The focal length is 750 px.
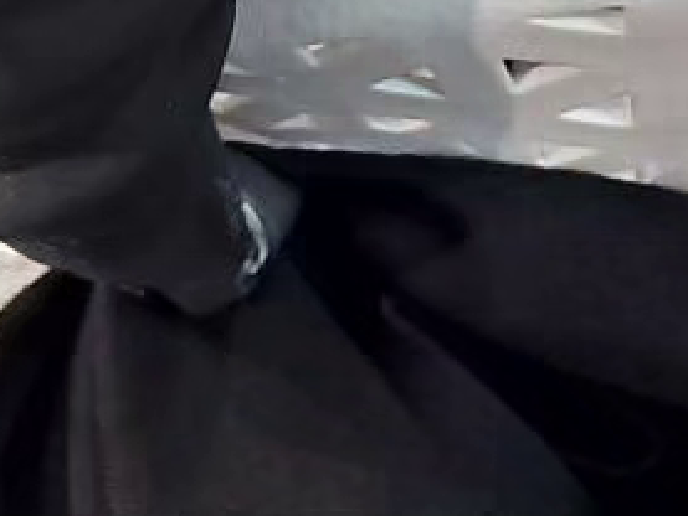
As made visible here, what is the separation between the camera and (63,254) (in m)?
0.074

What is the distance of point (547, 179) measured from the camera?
0.104m

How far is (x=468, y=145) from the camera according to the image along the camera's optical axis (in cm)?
10.1

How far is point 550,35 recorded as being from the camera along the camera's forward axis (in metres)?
0.073

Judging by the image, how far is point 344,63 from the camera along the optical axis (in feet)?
0.275

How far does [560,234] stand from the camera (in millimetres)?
101

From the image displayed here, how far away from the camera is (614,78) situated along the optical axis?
0.080 m

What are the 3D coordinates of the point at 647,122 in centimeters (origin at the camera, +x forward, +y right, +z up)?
(9.0, 3.7, 1.7)

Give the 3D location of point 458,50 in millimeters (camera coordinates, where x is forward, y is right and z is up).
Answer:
(78, 12, 22)

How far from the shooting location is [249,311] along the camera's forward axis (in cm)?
9.8

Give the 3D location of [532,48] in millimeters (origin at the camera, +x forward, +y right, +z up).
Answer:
(76, 20, 22)

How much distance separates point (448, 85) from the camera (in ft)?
0.282
